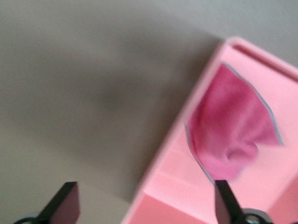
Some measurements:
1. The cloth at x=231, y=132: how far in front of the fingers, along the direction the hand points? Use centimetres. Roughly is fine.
21 cm
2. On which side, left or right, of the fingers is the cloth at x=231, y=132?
right
